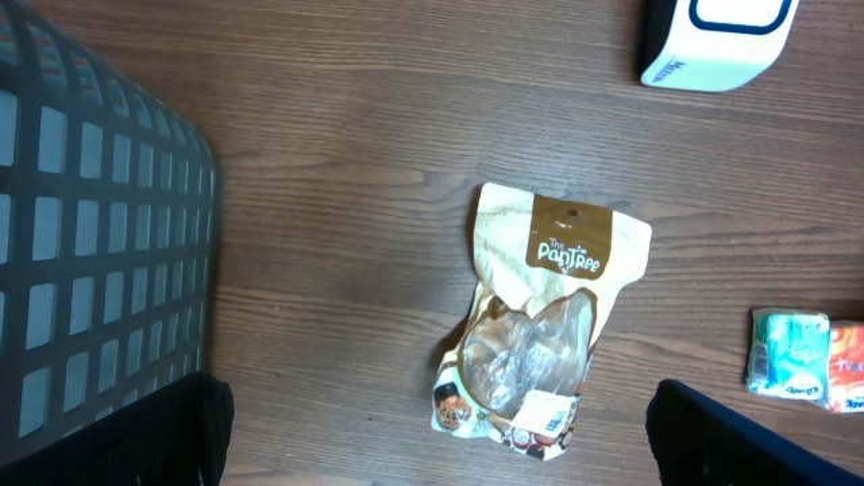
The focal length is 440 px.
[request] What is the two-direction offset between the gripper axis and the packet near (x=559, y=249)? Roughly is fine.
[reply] right 100 mm / down 87 mm
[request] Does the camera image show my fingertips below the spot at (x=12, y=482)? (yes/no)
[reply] no
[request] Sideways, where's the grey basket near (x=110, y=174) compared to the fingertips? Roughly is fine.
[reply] left 165 mm
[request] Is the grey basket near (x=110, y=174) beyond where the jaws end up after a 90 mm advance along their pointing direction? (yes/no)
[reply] yes
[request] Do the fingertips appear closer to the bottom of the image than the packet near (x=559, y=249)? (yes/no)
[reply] yes
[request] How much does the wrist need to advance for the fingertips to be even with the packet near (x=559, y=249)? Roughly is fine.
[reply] about 244 mm
